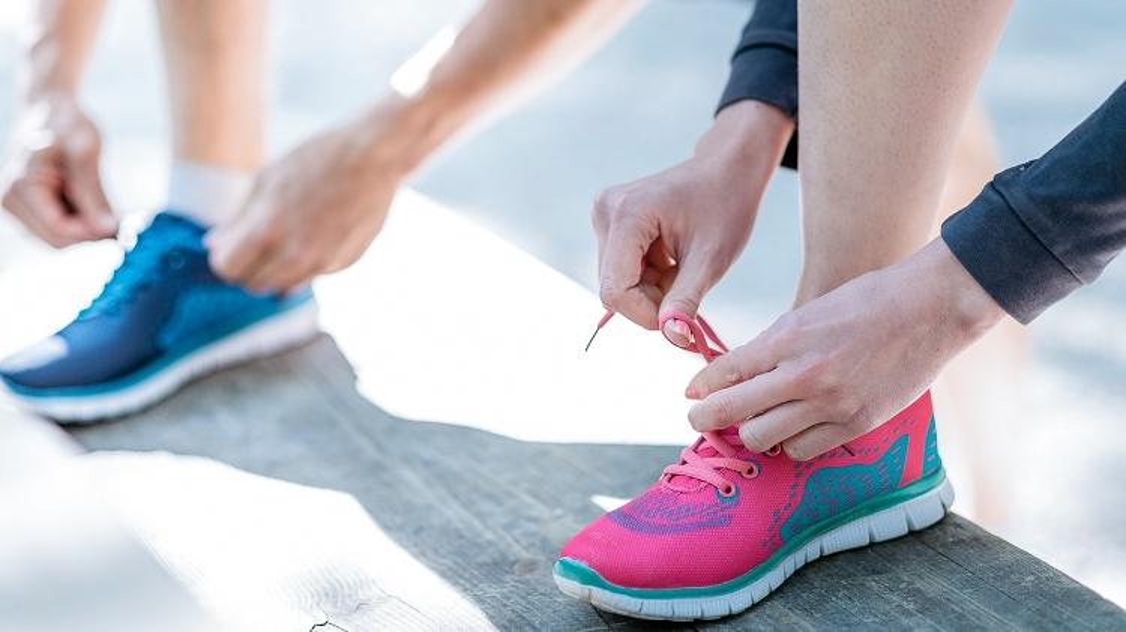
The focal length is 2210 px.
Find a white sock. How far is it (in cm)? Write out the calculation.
Position in the image: (206, 191)
Edge pixels: (168, 189), (248, 192)
Size in pixels = √((248 − 168)² + (192 − 189)²) = 80 px
Real size ≈ 6.9 cm
Depth = focal length × real size ÷ size in pixels = 2210 × 6.9 ÷ 80 = 190.6 cm
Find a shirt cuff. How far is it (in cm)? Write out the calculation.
Position in the image: (1008, 255)
Edge pixels: (963, 209), (1053, 303)
Size in pixels = √((1053 − 963)² + (303 − 209)²) = 130 px
Real size ≈ 7.7 cm
Depth = focal length × real size ÷ size in pixels = 2210 × 7.7 ÷ 130 = 130.9 cm
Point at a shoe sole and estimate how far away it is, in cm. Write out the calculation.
Position in the image: (779, 571)
Edge pixels: (569, 595), (948, 508)
Size in pixels = √((948 − 569)² + (595 − 508)²) = 389 px
Real size ≈ 25.4 cm
Depth = focal length × real size ÷ size in pixels = 2210 × 25.4 ÷ 389 = 144.3 cm
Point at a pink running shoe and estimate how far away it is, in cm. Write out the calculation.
Position in the image: (752, 518)
Edge pixels: (557, 581), (939, 458)
Size in pixels = √((939 − 557)² + (581 − 458)²) = 401 px
Real size ≈ 25.7 cm
Depth = focal length × real size ÷ size in pixels = 2210 × 25.7 ÷ 401 = 141.6 cm
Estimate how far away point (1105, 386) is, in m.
2.286
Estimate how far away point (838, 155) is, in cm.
140.2
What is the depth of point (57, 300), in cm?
200.0
